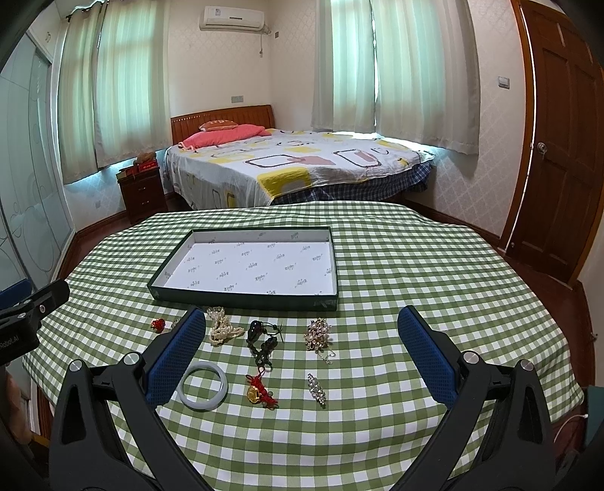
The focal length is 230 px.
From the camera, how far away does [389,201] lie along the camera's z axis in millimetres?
1369

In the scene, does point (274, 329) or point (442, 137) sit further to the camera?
point (442, 137)

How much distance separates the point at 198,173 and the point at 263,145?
1.835ft

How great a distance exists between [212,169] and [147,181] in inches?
53.86

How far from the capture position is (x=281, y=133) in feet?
8.26

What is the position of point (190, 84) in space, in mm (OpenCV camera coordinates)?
(-1309, -1869, 2030)

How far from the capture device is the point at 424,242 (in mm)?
505

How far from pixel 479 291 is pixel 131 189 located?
2.54 m

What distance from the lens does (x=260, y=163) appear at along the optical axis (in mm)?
968

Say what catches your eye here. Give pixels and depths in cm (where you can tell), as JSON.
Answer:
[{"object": "wooden door", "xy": [559, 151]}, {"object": "crystal brooch", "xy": [319, 334], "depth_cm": 29.2}, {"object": "dark pendant", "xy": [264, 342], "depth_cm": 29.0}, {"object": "dark green tray", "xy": [242, 297], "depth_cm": 33.4}, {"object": "small hairpin", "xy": [316, 389], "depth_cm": 23.4}, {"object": "pearl strand", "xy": [223, 329]}]

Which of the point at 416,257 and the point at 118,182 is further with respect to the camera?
the point at 118,182

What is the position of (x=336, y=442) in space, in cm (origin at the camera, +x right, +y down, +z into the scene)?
(3.5, 20.7, 17.5)

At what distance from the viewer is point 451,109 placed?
1.19 meters

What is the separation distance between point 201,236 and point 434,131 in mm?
1690

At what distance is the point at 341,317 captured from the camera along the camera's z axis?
0.33 meters

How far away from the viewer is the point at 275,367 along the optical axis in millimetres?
263

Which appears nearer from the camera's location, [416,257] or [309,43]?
[416,257]

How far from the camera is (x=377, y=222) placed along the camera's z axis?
57.7 cm
